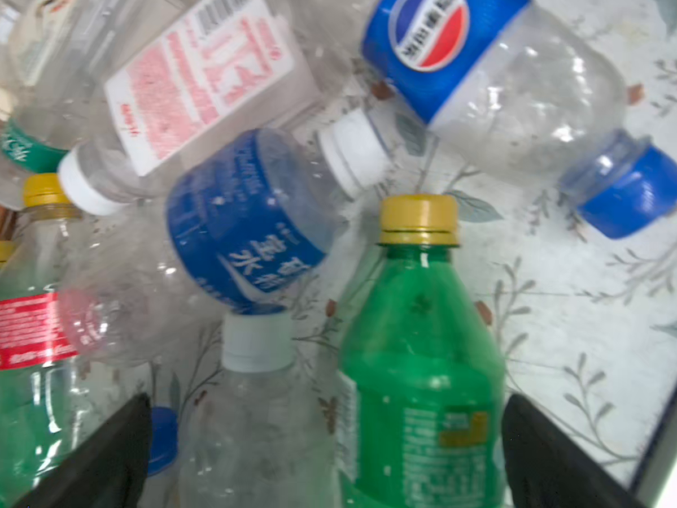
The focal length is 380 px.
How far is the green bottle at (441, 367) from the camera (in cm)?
12.8
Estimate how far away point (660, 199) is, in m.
0.12
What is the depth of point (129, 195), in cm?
19.9
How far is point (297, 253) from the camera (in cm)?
14.9
